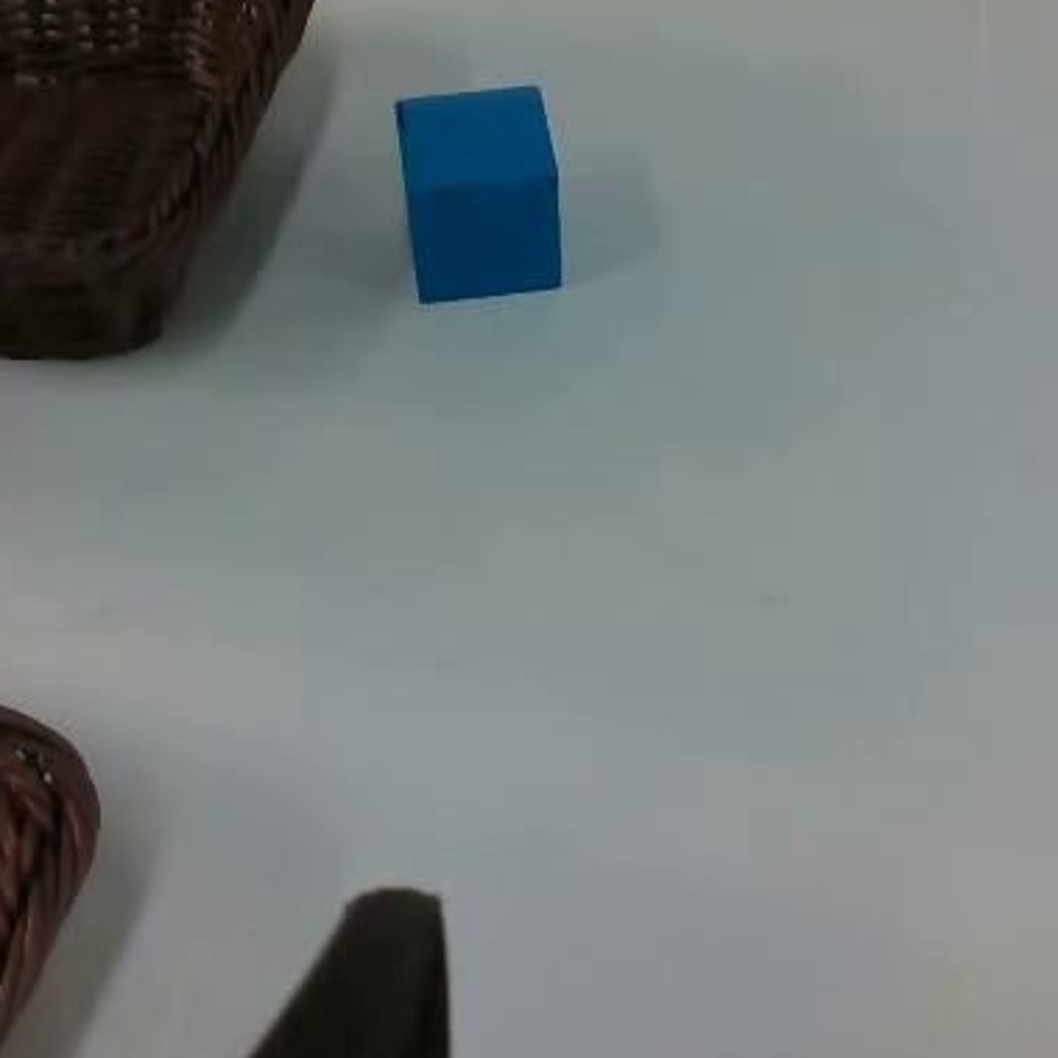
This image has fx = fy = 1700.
**Question:** Am I right that the blue cube is wider than 1.3 inches? Write 1 for yes and 0 for no.
**Answer:** 1

